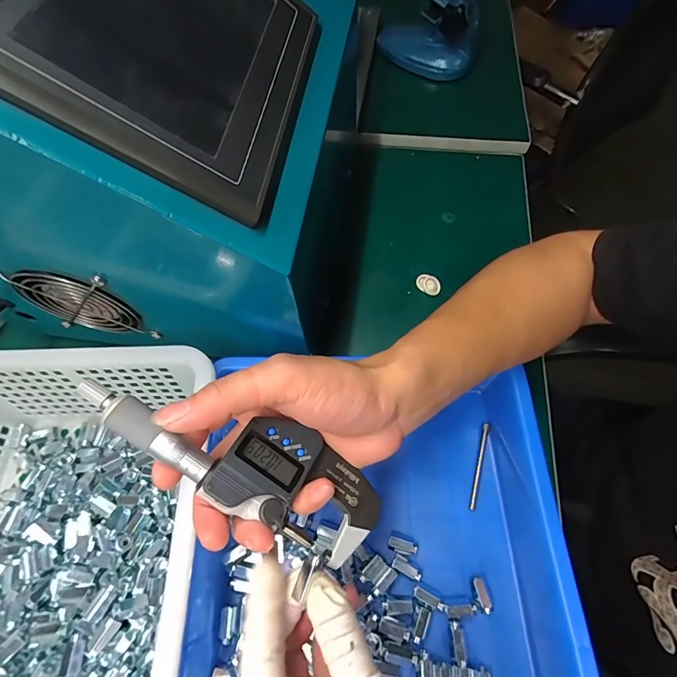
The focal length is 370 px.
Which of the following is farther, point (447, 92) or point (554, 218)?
point (554, 218)

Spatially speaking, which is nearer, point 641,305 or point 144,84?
point 144,84

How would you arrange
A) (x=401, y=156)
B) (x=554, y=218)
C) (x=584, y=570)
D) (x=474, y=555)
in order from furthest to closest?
(x=554, y=218)
(x=401, y=156)
(x=584, y=570)
(x=474, y=555)

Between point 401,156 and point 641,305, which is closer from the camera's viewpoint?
point 641,305

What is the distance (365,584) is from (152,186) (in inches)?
11.37

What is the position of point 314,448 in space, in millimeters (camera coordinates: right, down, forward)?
(-13, 60, 204)

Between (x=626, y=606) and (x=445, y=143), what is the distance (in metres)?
0.538

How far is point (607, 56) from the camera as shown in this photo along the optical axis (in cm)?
75.8

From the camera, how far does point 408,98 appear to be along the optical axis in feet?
1.882

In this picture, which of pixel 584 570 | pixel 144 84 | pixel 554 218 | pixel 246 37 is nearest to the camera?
pixel 144 84

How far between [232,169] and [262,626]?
222 mm

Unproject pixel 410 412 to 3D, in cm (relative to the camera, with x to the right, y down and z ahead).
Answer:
(3.9, 4.0, 20.5)

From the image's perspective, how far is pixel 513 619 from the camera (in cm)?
26.5

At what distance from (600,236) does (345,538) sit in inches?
10.89

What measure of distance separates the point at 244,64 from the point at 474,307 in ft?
0.671

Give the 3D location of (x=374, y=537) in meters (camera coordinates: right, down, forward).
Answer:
(0.028, 0.156, 0.293)

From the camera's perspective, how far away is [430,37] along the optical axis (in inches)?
20.79

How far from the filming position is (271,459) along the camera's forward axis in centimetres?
19.6

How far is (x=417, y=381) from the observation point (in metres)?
0.203

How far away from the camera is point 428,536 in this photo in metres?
0.293

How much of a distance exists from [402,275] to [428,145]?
8.21 inches

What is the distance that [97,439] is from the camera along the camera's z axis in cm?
32.8

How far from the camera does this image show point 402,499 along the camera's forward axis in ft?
1.001
